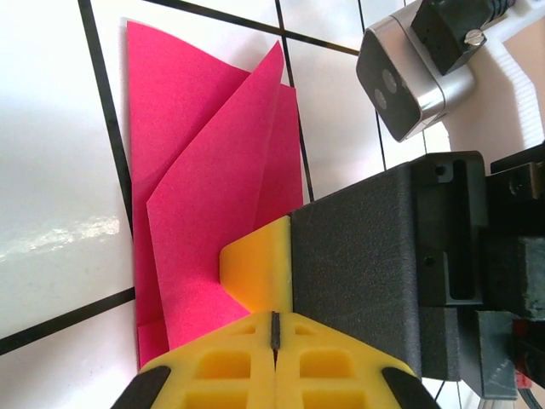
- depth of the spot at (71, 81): 10 cm.
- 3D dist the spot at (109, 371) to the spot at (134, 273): 3 cm.
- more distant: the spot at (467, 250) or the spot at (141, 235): The spot at (141, 235).
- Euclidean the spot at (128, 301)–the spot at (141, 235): 2 cm.
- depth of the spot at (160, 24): 12 cm.
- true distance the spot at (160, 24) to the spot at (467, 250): 13 cm.
